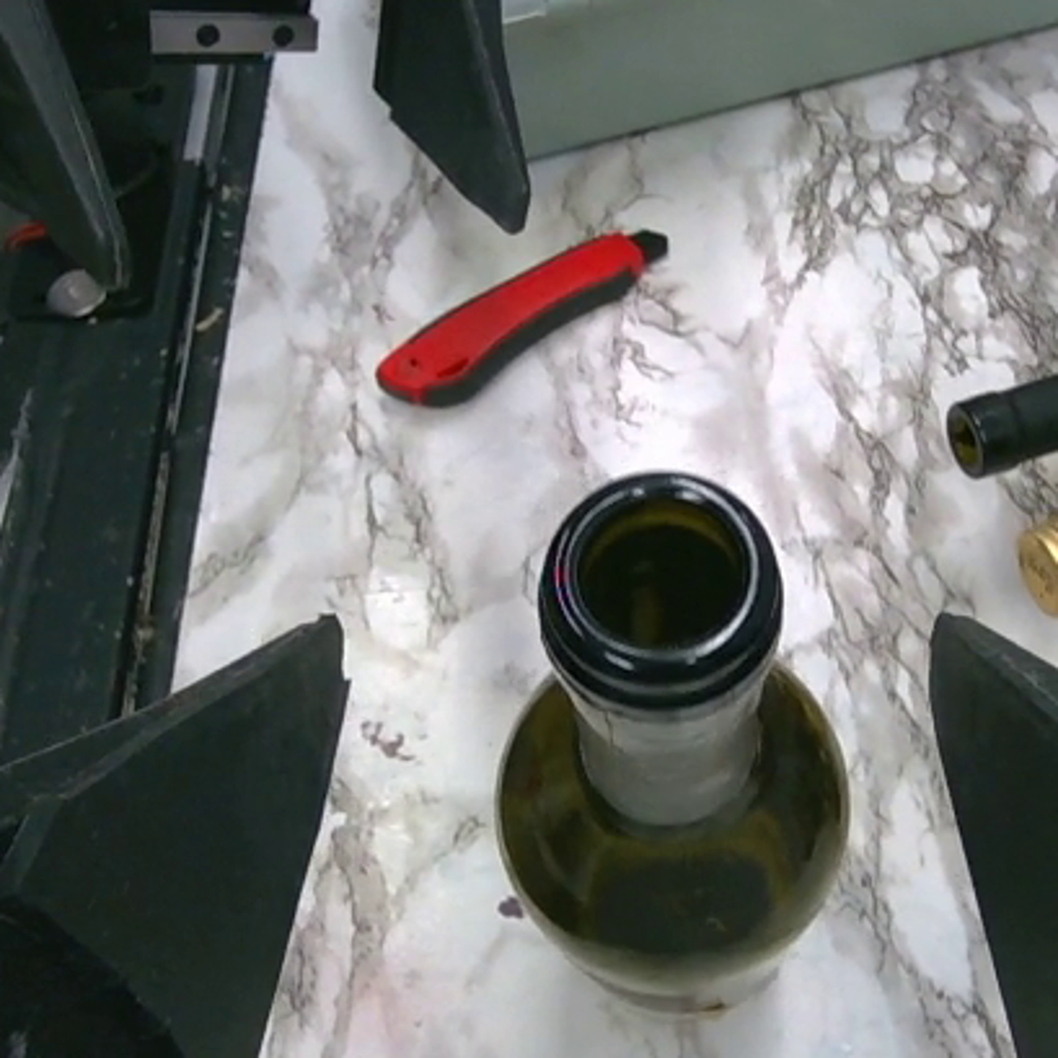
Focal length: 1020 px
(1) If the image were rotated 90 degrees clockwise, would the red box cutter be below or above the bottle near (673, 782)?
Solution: above
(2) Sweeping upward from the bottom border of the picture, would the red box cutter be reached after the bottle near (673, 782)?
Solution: yes
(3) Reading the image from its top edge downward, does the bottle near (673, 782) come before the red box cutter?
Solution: no
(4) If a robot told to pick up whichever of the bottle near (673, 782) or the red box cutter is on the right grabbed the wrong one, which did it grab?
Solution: the red box cutter
